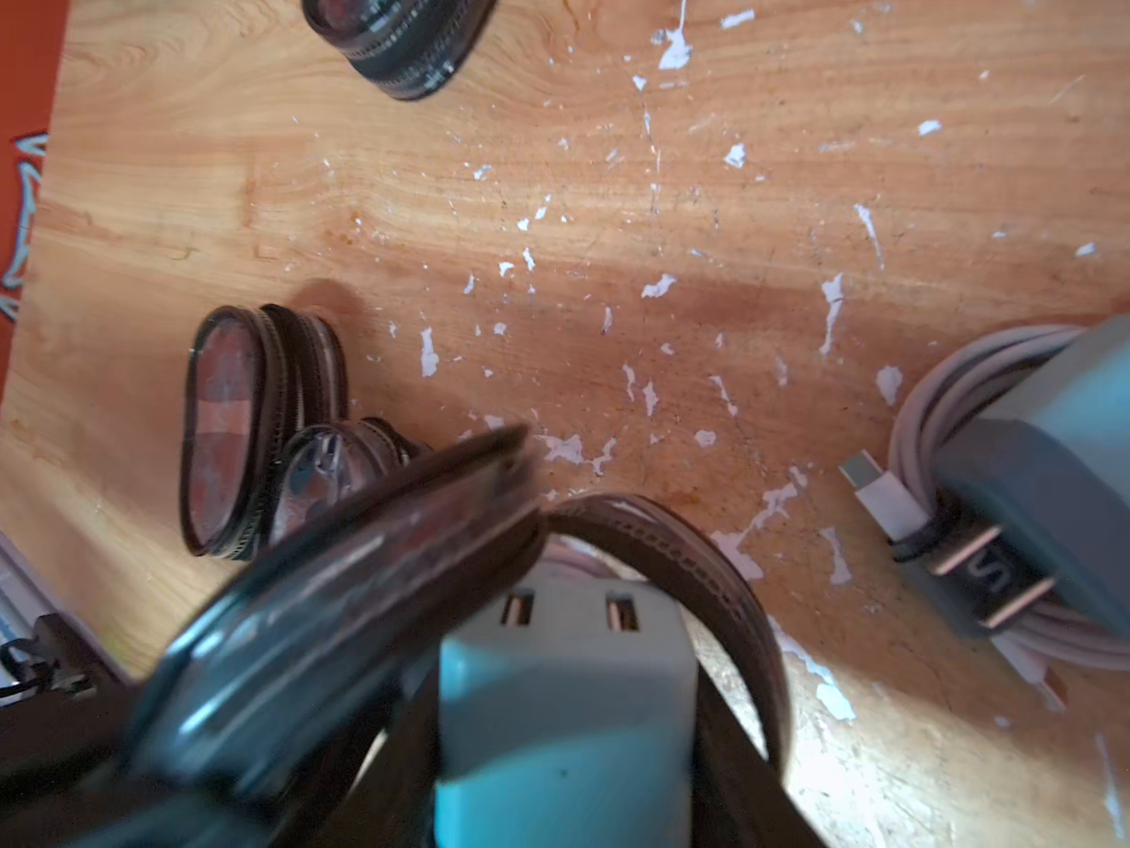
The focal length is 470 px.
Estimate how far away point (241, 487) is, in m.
0.193
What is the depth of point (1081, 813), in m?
0.109
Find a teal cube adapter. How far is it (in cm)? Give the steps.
Pixel: (571, 666)
Edges: (439, 708), (694, 716)
Span in pixels = sqrt((694 - 439)**2 + (716 - 708)**2) = 255 px
Real span ~ 3.8 cm
Distance = focal length * real span / span in pixels = 470 * 3.8 / 255 = 7.0 cm
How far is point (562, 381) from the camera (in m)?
0.176
